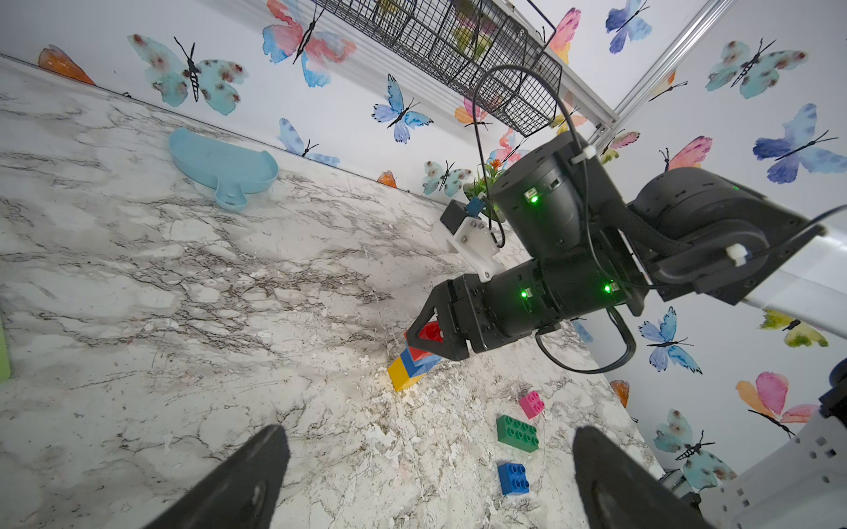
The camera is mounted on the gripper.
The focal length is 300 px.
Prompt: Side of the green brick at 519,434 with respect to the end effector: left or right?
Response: Right, no doubt.

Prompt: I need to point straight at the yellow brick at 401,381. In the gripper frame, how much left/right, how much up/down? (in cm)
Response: The gripper should go 3 centimetres left and 20 centimetres down.

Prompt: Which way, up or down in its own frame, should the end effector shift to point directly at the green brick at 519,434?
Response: In the gripper frame, pointing straight at the green brick at 519,434 requires the gripper to move down.

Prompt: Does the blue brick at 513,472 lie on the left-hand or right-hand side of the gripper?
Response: Confirmed: right.

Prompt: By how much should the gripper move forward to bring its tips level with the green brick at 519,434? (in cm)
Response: That'd be 23 centimetres.

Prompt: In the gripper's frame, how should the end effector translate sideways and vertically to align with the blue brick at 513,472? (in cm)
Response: In the tool frame, pointing the fingers straight at the blue brick at 513,472 calls for a shift of 11 centimetres right and 32 centimetres down.

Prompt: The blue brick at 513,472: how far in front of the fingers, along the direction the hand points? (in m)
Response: Something like 0.18 metres.

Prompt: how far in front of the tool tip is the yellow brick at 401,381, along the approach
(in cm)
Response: Around 22 centimetres to go.

